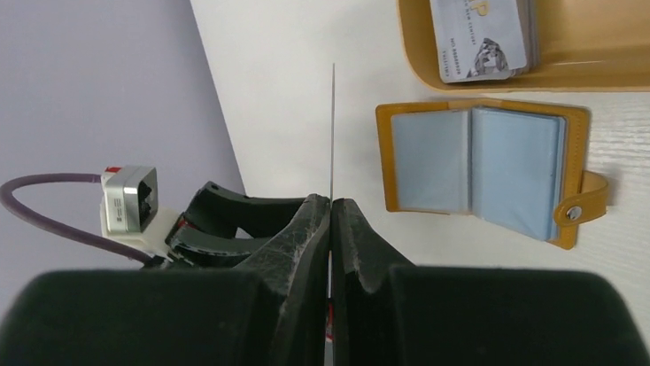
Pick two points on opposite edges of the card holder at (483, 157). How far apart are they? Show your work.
Real span ≈ 17.5 cm
Edge pixels: (382, 159), (606, 181)
Span in the image = √((606 − 382)² + (181 − 159)²) = 225 px
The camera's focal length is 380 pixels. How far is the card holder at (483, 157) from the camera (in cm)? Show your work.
Depth = focal length × real span / span in the image = 380 × 17.5 / 225 = 29.6 cm
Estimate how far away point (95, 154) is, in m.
0.69
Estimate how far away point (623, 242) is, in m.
0.24
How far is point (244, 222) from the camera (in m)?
0.36
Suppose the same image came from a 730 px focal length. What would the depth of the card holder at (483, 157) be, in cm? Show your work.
Depth = focal length × real span / span in the image = 730 × 17.5 / 225 = 56.8 cm
